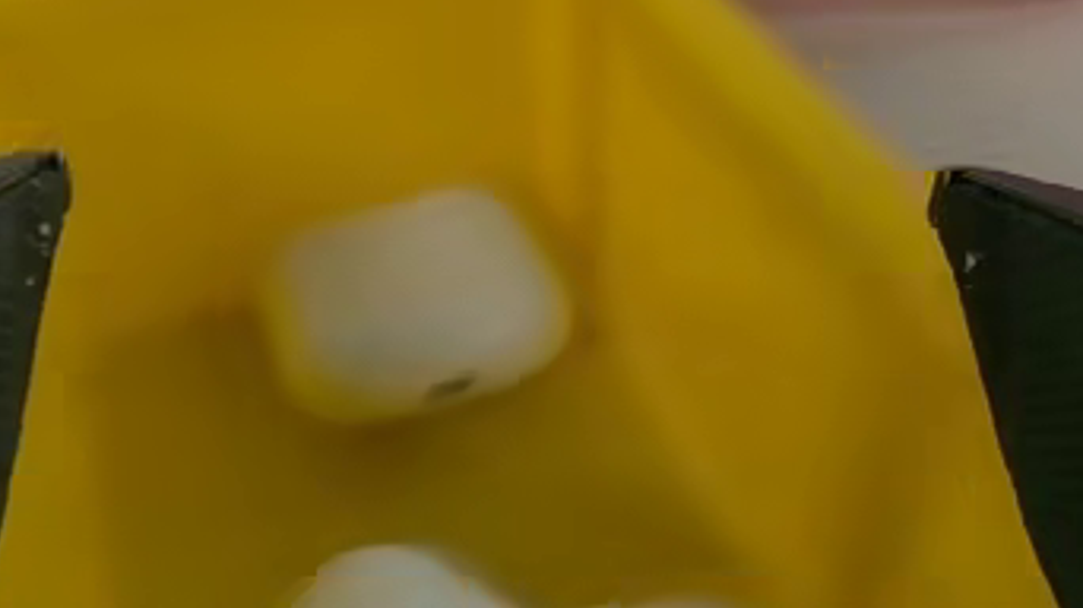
The physical width of the white case comes out to 5 cm.
From the lens, the white case is about 22 cm away.
